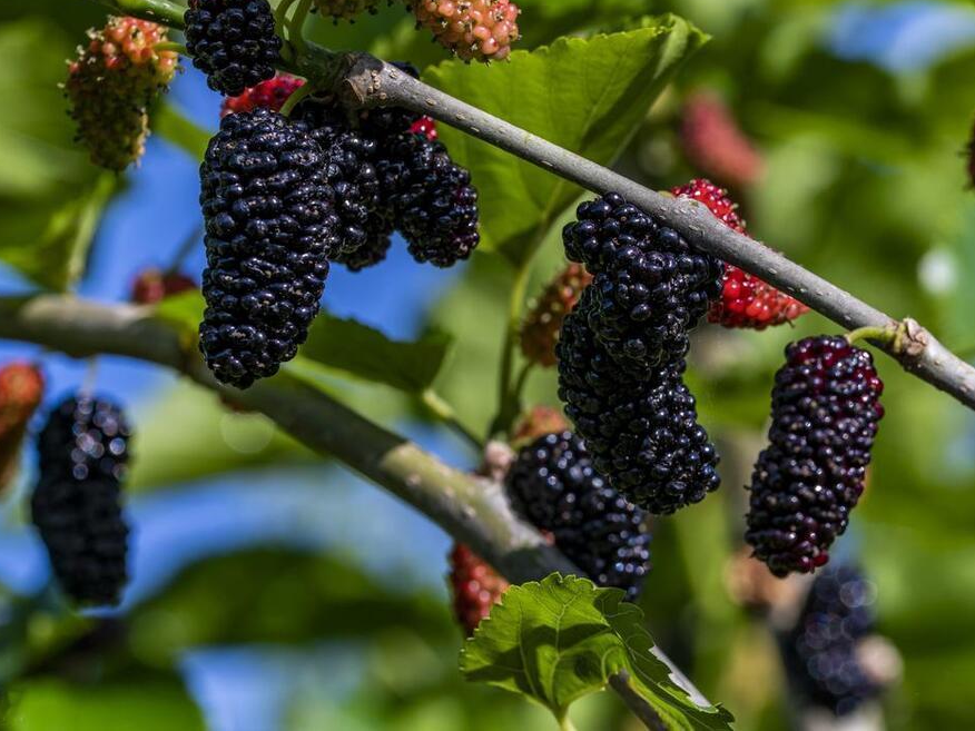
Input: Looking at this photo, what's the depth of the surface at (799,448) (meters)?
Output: About 0.229 meters.
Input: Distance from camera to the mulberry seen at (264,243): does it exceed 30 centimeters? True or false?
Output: False.
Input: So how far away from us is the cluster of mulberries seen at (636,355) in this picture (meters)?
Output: About 0.217 meters.
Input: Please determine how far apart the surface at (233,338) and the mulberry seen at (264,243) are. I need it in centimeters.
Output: About 0.9 centimeters.
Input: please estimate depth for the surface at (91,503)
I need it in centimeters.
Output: About 29.3 centimeters.
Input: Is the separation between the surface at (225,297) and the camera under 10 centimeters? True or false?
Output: False.
